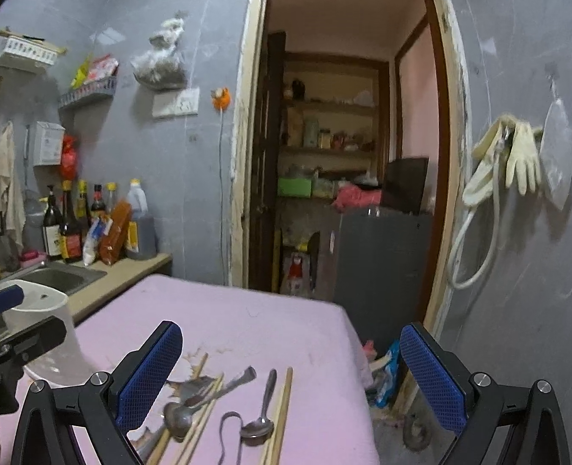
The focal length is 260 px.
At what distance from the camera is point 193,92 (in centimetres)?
71.2

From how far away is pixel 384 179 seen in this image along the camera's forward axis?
1.572 m

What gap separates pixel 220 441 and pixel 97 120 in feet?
3.598

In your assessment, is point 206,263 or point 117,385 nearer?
point 117,385

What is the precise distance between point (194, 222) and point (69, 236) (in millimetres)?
438

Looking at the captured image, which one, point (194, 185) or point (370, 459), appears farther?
point (194, 185)

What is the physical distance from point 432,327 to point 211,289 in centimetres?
78.2

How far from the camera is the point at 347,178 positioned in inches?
76.91

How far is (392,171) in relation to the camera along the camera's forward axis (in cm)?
146.7

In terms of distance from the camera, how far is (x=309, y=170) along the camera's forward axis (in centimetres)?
196.1

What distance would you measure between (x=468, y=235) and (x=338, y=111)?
5.269 ft

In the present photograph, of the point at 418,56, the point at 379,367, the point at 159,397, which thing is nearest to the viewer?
the point at 159,397

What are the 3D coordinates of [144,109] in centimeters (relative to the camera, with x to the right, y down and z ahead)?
(-49.1, -43.4, 73.5)

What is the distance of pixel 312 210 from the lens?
2069 millimetres

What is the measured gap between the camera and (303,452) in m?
0.188

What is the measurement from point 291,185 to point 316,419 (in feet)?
5.745

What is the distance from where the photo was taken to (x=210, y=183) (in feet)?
2.536

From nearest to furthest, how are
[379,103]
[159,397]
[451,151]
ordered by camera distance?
[159,397] → [451,151] → [379,103]

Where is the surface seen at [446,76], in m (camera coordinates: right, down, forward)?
(0.577, -0.582, 0.687)

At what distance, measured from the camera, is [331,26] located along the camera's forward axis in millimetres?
1640

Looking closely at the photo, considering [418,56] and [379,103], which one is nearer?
[418,56]

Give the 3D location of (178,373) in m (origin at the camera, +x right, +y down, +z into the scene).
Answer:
(-0.147, 0.188, 0.293)

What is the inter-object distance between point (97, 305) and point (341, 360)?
1.684 ft
